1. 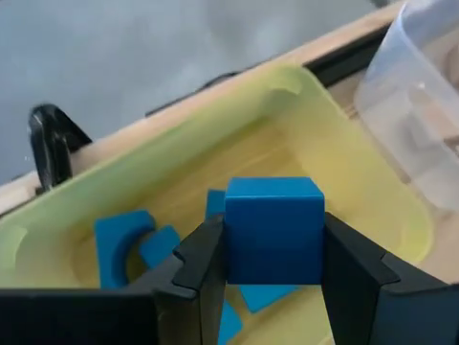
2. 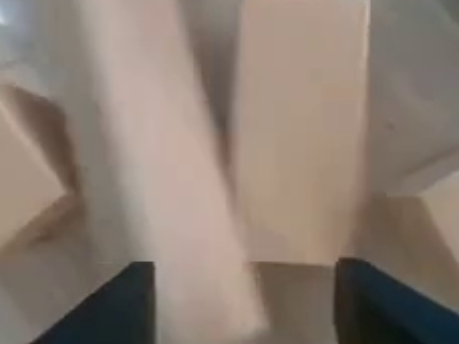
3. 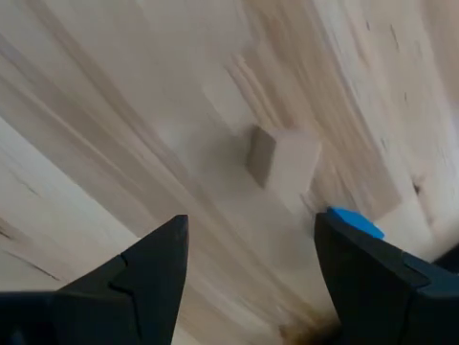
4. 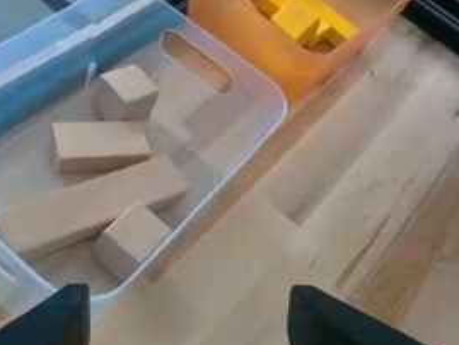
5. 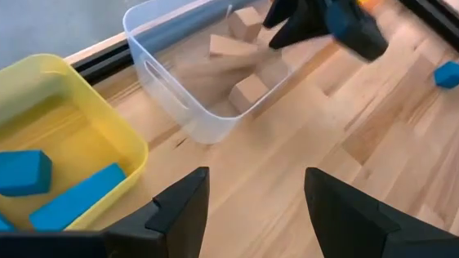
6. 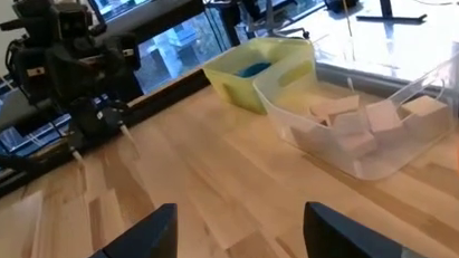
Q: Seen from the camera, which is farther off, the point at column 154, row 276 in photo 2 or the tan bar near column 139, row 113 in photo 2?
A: The tan bar near column 139, row 113 in photo 2
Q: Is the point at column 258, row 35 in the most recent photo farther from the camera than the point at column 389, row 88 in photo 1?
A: Yes
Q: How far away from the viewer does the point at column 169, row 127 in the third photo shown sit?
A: Roughly 178 millimetres
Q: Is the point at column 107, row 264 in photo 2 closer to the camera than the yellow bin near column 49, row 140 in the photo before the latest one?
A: Yes
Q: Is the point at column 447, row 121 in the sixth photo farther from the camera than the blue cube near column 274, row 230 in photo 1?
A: Yes
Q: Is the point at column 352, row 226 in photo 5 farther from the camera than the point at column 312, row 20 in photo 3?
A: No
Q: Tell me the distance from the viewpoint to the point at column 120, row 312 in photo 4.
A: Roughly 301 millimetres
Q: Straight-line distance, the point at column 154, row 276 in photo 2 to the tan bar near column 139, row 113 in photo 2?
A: Roughly 55 millimetres
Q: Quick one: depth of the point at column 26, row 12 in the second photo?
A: Roughly 171 millimetres
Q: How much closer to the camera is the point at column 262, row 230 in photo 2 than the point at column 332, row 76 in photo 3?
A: 53 millimetres
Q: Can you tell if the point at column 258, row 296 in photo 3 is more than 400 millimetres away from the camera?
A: No
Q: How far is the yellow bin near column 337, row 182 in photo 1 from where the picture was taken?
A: Roughly 203 millimetres
